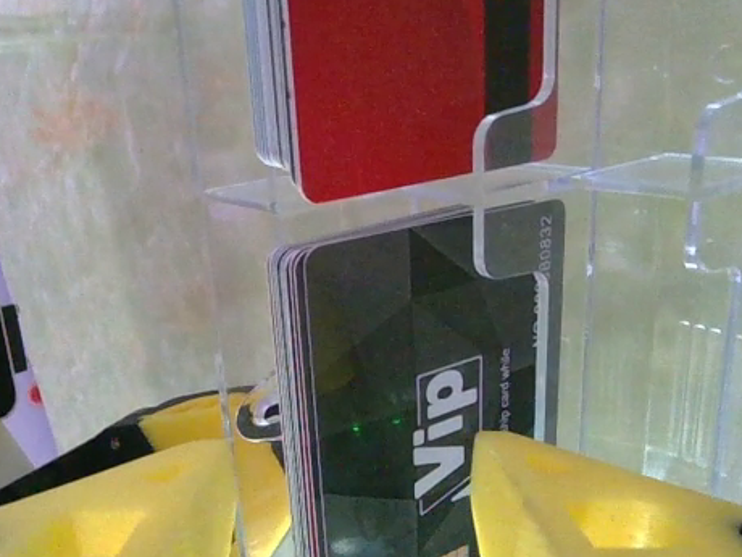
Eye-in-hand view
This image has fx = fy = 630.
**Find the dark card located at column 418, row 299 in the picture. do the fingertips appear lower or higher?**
Lower.

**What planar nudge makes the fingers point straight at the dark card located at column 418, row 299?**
0.5 inches right, 0.5 inches up.

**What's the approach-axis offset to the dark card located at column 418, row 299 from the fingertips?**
About 1.0 inches.

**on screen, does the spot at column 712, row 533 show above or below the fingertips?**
Below.

